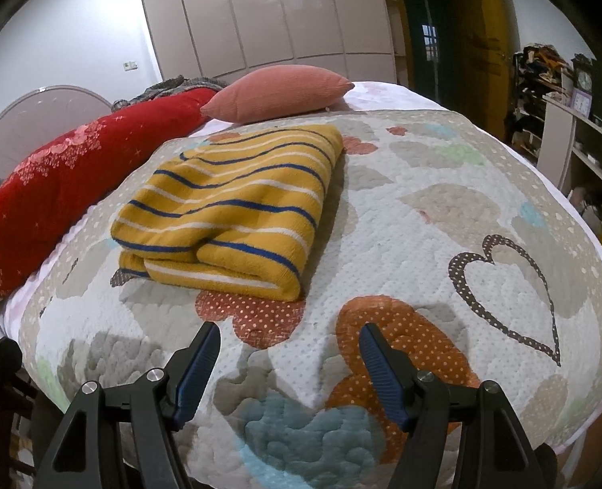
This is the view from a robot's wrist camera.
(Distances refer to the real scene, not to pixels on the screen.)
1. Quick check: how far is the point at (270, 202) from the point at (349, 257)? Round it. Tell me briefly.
roughly 3 inches
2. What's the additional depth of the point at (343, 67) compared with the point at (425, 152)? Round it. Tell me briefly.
I'd say 54 inches.
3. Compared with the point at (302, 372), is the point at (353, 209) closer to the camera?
No
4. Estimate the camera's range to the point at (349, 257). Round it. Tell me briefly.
Maybe 8 inches.
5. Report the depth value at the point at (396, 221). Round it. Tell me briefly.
About 9 inches.
